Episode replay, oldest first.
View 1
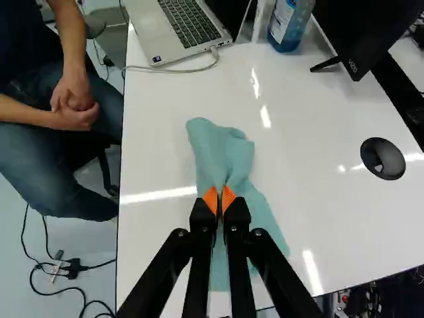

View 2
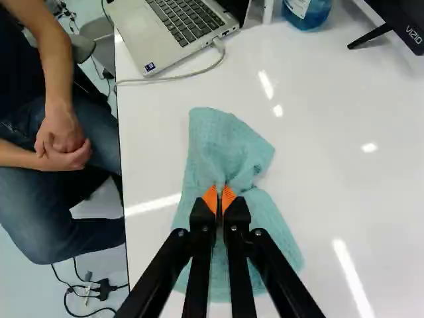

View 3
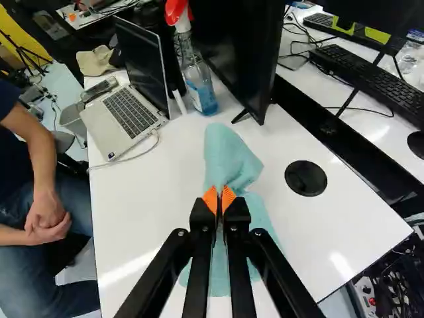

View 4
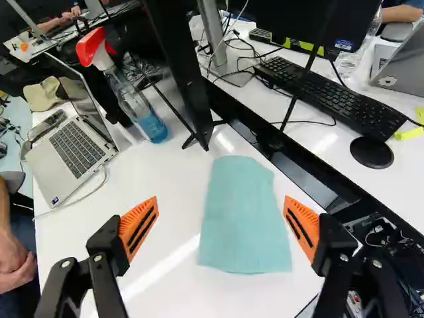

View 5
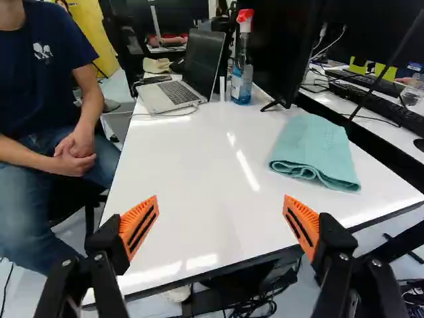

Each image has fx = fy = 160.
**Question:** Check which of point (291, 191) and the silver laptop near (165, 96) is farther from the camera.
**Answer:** the silver laptop near (165, 96)

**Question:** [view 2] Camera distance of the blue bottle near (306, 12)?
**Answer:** around 27.6 cm

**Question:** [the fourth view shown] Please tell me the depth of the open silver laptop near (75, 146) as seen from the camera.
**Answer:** around 51.7 cm

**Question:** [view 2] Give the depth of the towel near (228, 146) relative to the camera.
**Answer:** around 19.7 cm

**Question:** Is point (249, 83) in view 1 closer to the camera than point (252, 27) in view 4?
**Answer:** yes

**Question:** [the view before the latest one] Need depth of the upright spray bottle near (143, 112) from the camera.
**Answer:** around 39.9 cm

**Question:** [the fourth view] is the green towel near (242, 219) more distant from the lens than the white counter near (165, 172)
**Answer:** no

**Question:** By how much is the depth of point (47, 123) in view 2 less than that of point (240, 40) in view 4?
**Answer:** 31.4 cm

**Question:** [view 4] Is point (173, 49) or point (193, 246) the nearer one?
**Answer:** point (173, 49)

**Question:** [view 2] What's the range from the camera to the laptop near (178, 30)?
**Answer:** around 32.9 cm

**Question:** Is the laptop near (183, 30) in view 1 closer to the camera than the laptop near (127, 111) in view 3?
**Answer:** yes

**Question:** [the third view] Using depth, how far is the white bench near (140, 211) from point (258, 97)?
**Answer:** around 38.4 cm

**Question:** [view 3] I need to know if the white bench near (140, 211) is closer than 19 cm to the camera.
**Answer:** no

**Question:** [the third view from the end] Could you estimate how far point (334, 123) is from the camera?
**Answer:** around 43.4 cm

